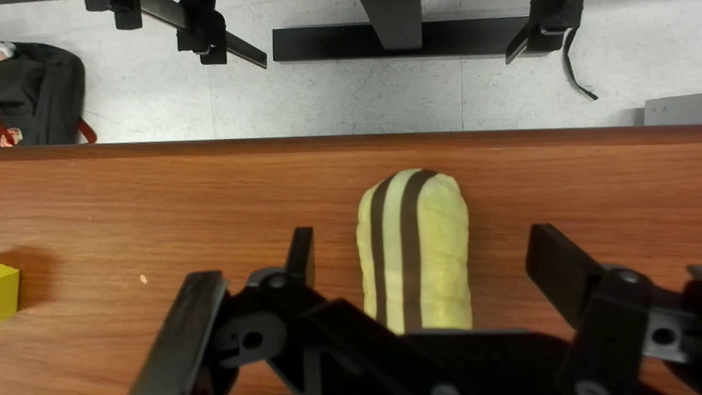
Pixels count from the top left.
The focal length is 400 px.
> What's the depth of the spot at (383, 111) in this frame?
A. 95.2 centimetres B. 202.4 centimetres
A. 95.2 centimetres
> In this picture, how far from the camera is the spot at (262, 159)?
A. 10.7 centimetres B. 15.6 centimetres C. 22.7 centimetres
C. 22.7 centimetres
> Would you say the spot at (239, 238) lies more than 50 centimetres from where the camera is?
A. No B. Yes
A. No
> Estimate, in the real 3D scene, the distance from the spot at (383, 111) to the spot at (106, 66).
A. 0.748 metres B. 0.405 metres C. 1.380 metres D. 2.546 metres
A. 0.748 metres
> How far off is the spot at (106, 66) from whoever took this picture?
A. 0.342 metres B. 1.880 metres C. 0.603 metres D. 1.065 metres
D. 1.065 metres
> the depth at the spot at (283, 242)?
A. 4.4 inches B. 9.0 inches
B. 9.0 inches
